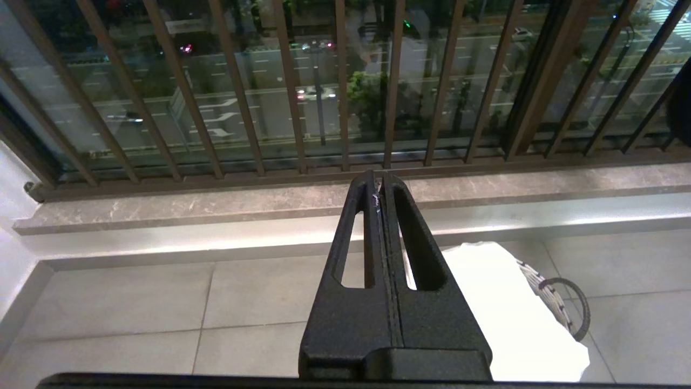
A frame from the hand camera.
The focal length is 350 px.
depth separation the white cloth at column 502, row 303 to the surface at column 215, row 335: 0.293 m
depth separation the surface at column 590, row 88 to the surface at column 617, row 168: 0.171 m
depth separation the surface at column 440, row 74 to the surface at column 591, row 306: 0.231 m
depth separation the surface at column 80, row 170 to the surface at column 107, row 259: 0.200 m
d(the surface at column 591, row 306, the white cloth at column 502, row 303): 0.549 m
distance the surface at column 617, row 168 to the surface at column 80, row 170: 1.616 m
